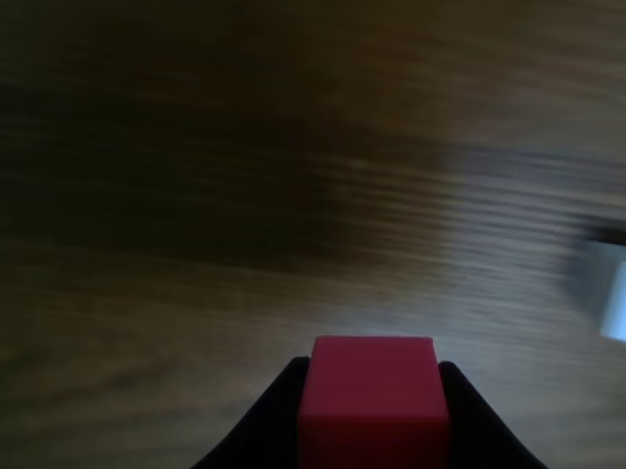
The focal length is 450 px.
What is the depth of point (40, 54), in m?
0.13
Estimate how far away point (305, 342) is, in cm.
15.6
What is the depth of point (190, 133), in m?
0.14
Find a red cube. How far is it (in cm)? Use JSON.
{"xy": [372, 413], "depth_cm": 7.1}
